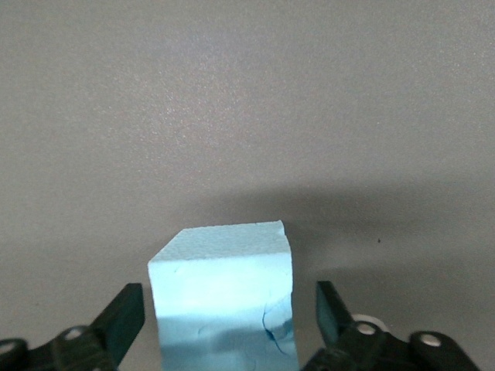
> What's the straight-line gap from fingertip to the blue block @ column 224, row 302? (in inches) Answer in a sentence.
From the fingertips, the distance to the blue block @ column 224, row 302 comes to 2.0 inches.
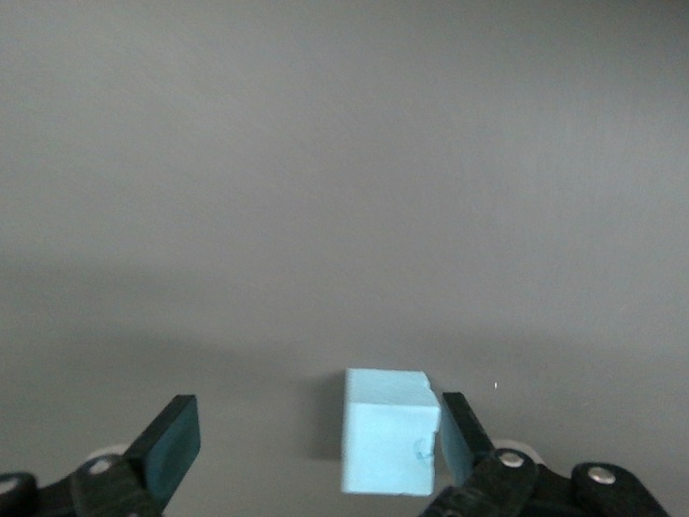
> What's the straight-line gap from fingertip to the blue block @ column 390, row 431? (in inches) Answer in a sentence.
From the fingertips, the distance to the blue block @ column 390, row 431 comes to 4.3 inches.
